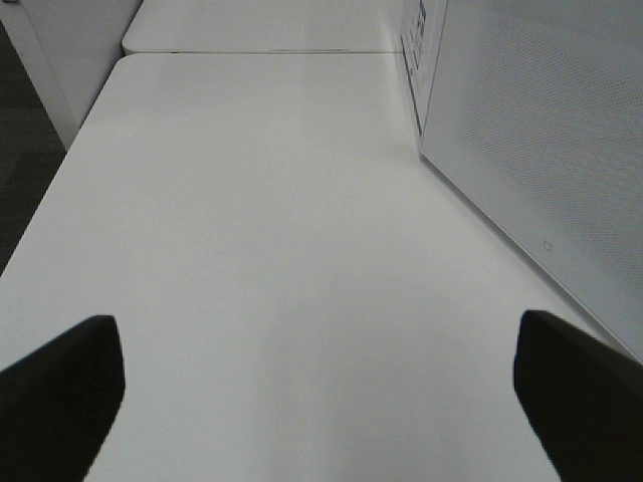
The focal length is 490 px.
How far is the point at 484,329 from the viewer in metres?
0.389

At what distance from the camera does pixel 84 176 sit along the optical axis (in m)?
0.516

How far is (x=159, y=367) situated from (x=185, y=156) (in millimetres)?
249

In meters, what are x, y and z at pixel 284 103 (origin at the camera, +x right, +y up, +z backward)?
(-0.042, 0.141, -0.607)

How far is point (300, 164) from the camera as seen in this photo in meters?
0.529

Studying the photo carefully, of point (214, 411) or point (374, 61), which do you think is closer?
point (214, 411)

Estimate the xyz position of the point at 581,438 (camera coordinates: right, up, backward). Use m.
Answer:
(0.050, -0.042, -0.096)

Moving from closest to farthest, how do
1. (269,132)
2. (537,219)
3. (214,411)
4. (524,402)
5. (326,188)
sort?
(524,402), (214,411), (537,219), (326,188), (269,132)

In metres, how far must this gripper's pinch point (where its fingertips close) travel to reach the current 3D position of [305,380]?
0.252

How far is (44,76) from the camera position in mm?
531

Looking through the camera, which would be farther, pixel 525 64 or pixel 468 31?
pixel 468 31

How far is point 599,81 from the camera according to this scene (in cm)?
30.8

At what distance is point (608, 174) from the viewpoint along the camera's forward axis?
0.323 metres

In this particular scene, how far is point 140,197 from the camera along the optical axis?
1.620 ft

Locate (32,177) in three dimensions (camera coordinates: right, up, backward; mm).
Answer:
(-907, 133, -1582)

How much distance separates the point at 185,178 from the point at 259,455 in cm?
29.0

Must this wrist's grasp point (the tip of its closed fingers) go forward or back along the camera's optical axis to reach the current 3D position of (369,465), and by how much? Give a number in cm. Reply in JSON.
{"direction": "forward", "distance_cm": 19.7}

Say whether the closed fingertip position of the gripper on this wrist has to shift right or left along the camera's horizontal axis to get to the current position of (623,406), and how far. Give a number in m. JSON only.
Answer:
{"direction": "right", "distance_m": 0.051}

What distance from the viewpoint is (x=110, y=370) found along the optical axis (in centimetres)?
11.3

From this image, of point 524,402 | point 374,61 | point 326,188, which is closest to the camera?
point 524,402

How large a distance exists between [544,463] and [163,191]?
0.396 metres

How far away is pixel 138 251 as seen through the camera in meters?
0.443

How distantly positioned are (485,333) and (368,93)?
1.142 ft

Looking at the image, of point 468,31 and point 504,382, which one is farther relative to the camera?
point 468,31

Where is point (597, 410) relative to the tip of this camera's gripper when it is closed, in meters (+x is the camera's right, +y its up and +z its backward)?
(0.051, -0.003, 0.030)

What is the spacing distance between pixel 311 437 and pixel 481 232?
0.243 metres

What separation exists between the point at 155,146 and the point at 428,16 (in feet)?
1.054
